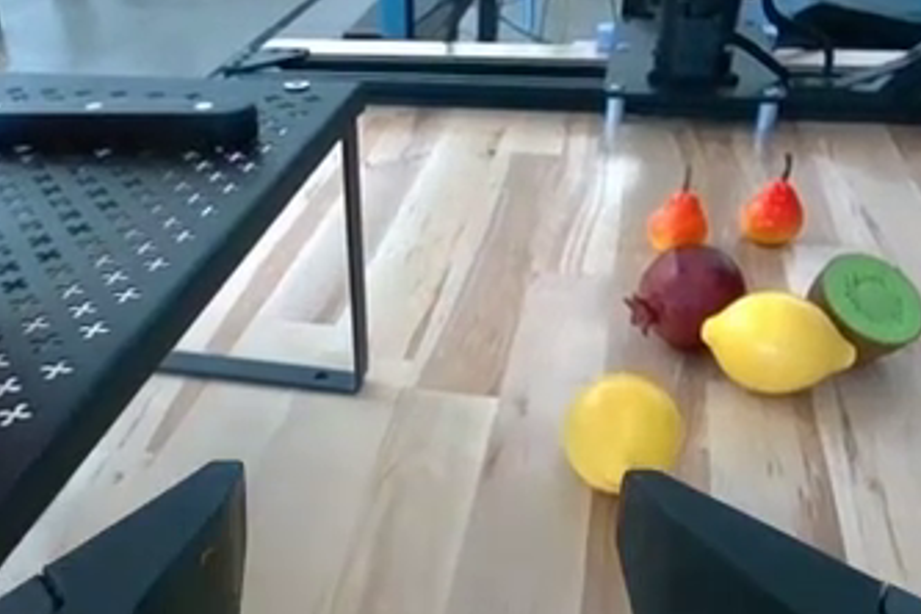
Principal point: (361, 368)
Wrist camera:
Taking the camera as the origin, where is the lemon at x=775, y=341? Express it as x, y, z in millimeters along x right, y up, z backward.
(173, 11, -371)

